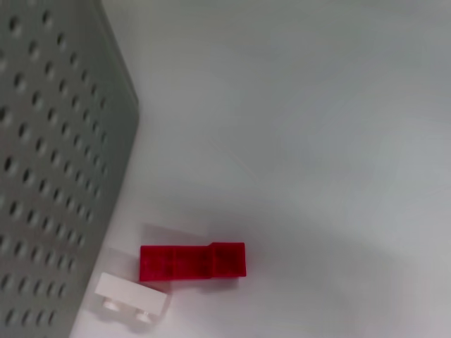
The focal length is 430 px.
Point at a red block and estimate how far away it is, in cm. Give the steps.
Pixel: (192, 262)
Edges: (139, 264), (245, 260)
Size in the image = √((245 − 139)² + (264 − 260)²) = 106 px
True size ≈ 4.7 cm
Depth = focal length × true size / size in the image = 430 × 4.7 / 106 = 19.1 cm
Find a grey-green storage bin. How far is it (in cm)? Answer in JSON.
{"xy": [56, 176], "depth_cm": 14.3}
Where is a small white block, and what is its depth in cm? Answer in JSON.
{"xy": [132, 301], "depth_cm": 18.5}
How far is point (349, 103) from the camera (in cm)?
22.4
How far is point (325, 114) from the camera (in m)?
0.222
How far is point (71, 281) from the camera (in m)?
0.172
